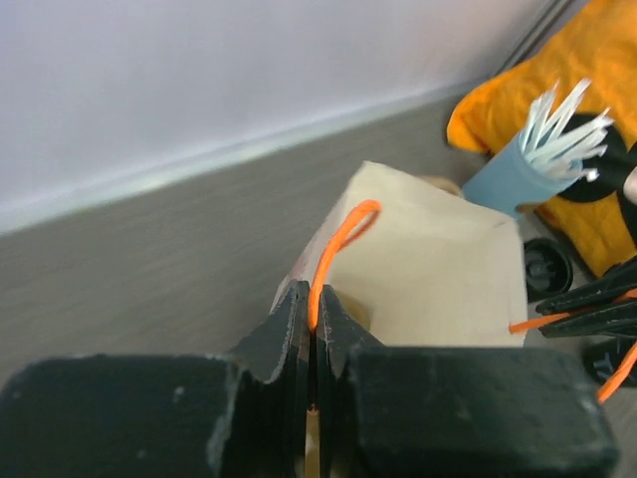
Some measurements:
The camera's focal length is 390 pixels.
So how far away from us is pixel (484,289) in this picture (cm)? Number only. 25.9
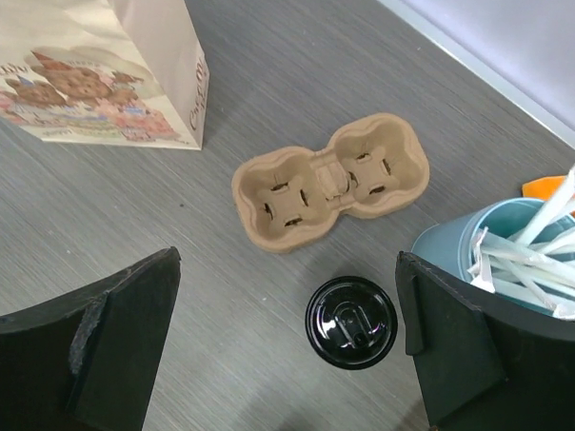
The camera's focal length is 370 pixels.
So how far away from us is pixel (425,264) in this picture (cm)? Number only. 12.6
